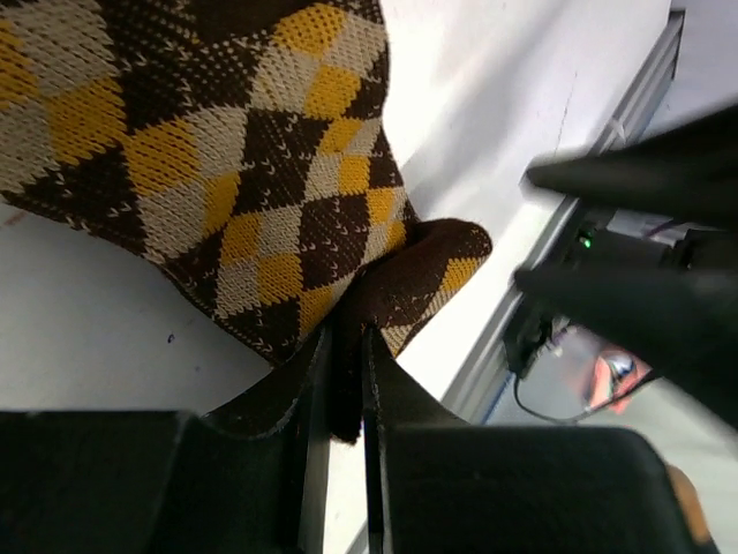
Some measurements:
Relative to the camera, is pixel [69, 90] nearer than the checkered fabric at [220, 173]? Yes.
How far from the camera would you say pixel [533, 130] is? Roughly 24.7 centimeters.
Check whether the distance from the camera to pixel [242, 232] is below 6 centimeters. No.
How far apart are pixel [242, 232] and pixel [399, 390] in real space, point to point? Roughly 5.4 centimeters.
